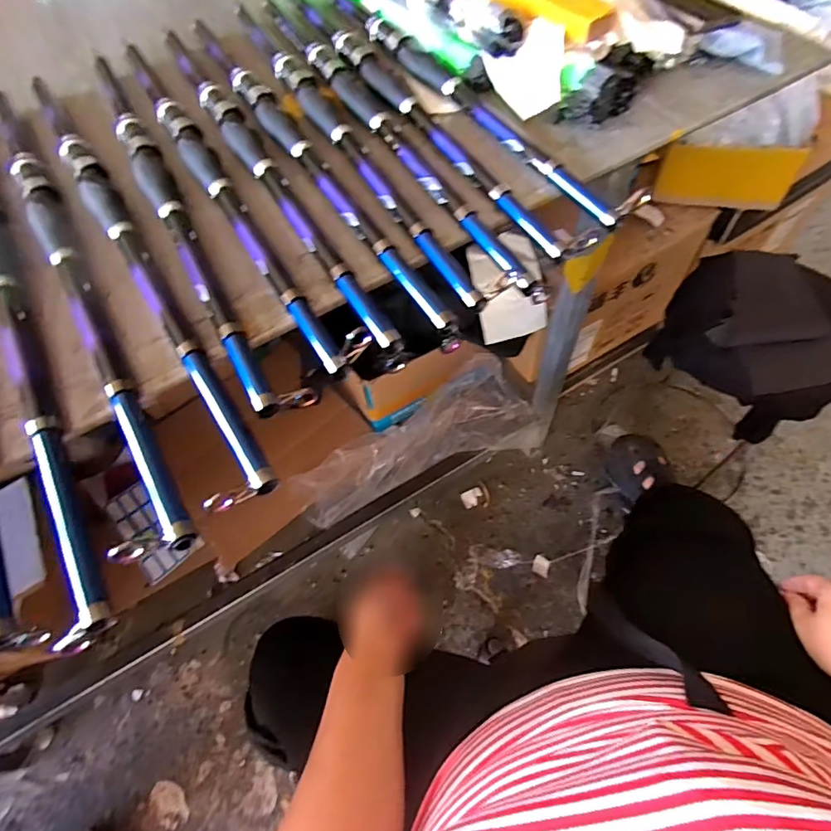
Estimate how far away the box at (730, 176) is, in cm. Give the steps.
Opposite edges: (657, 174), (796, 180)
Real span ~ 25.4 cm
Span in the image = sqrt((796 - 657)**2 + (180 - 174)**2) = 139 px
Focal length ~ 500 px
Depth = focal length * real span / span in the image = 500 * 25.4 / 139 = 91.4 cm
